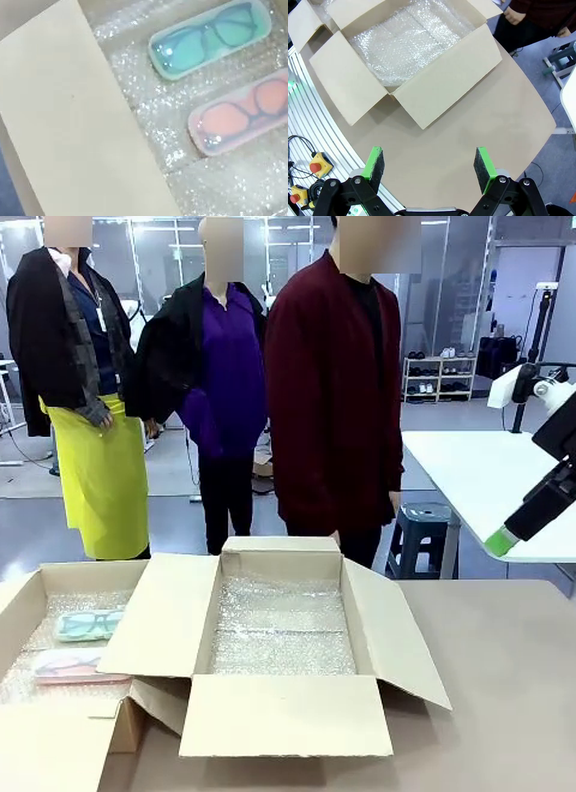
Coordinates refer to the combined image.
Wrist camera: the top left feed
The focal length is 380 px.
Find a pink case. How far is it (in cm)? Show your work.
Location: (250, 110)
Edge pixels: (239, 88), (260, 134)
Size in the image = √((260 - 239)² + (134 - 88)²) = 51 px
True size ≈ 6.4 cm
Depth = focal length × true size / size in the image = 380 × 6.4 / 51 = 47.7 cm
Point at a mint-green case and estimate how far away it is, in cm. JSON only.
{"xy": [213, 37], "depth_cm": 45.7}
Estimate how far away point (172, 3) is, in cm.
48.2
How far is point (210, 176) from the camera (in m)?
0.462
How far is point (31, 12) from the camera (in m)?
0.466
